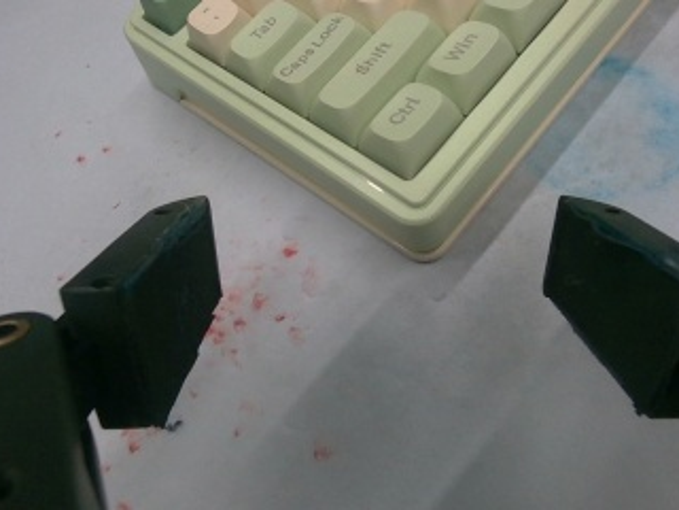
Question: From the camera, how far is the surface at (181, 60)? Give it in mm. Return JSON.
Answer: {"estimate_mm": 154}

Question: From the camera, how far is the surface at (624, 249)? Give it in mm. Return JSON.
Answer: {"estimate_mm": 77}

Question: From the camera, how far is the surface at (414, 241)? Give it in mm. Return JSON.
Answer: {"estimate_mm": 118}

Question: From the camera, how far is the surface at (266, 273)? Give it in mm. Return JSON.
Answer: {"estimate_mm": 142}

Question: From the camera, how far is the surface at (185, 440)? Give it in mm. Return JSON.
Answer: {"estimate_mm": 127}

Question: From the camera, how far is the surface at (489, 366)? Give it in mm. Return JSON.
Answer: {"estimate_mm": 111}

